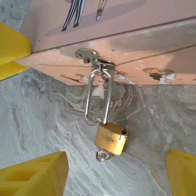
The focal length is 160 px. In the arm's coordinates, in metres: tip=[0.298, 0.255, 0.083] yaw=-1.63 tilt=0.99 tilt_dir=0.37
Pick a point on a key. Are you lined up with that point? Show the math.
Key: pixel (101, 155)
Going straight down, the gripper lands at: (156, 161)
Error right in the picture ≈ -0.060 m
Error up in the picture ≈ 0.008 m
Picture right, in the arm's axes = (cos(yaw), sin(yaw)) = (cos(-1.63), sin(-1.63)) = (-0.059, -0.998)
Picture up, in the arm's axes = (-sin(yaw), cos(yaw)) = (0.998, -0.059)
Move = error right · picture right + error up · picture up = -0.060 · (-0.059, -0.998) + 0.008 · (0.998, -0.059) = (0.012, 0.059) m
Goal = tip + move = (0.298, 0.255) + (0.012, 0.059) = (0.310, 0.314) m
Distance to move = √(0.012² + 0.059²) = 0.060 m
Lined up (within 0.02 m)? 0.060 ≥ 0.02, so no
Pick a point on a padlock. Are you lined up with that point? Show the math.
Padlock: pixel (111, 139)
Going straight down, the gripper lands at: (156, 161)
Error right in the picture ≈ -0.032 m
Error up in the picture ≈ 0.020 m
Picture right, in the arm's axes = (cos(yaw), sin(yaw)) = (cos(-1.63), sin(-1.63)) = (-0.059, -0.998)
Picture up, in the arm's axes = (-sin(yaw), cos(yaw)) = (0.998, -0.059)
Move = error right · picture right + error up · picture up = -0.032 · (-0.059, -0.998) + 0.020 · (0.998, -0.059) = (0.022, 0.031) m
Goal = tip + move = (0.298, 0.255) + (0.022, 0.031) = (0.320, 0.286) m
Distance to move = √(0.022² + 0.031²) = 0.038 m
Lined up (within 0.02 m)? 0.038 ≥ 0.02, so no
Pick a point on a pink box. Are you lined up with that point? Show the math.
Pink box: pixel (147, 36)
Going straight down, the gripper lands at: (156, 161)
Error right in the picture ≈ 0.032 m (measured parallel to the ground, though from here the point appears left of the landing spot)
Error up in the picture ≈ 0.062 m
Picture right, in the arm's axes = (cos(yaw), sin(yaw)) = (cos(-1.63), sin(-1.63)) = (-0.059, -0.998)
Picture up, in the arm's axes = (-sin(yaw), cos(yaw)) = (0.998, -0.059)
Move = error right · picture right + error up · picture up = 0.032 · (-0.059, -0.998) + 0.062 · (0.998, -0.059) = (0.060, -0.036) m
Goal = tip + move = (0.298, 0.255) + (0.060, -0.036) = (0.358, 0.219) m
Distance to move = √(0.060² + (-0.036)²) = 0.070 m
Lined up (within 0.02 m)? 0.070 ≥ 0.02, so no
